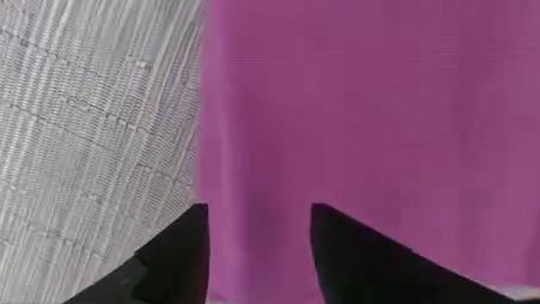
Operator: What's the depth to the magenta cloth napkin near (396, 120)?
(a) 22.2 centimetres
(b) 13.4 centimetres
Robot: b
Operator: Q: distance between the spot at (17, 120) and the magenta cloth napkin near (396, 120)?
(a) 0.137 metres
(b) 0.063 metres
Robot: a
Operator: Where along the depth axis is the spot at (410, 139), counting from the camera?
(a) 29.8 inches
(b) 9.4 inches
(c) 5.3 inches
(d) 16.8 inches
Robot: c
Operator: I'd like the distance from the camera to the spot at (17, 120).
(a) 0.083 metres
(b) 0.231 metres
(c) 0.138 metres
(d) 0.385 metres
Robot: c
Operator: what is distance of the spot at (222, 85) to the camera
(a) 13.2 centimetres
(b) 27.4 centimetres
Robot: a
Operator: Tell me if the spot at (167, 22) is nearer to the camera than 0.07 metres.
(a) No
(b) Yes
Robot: a
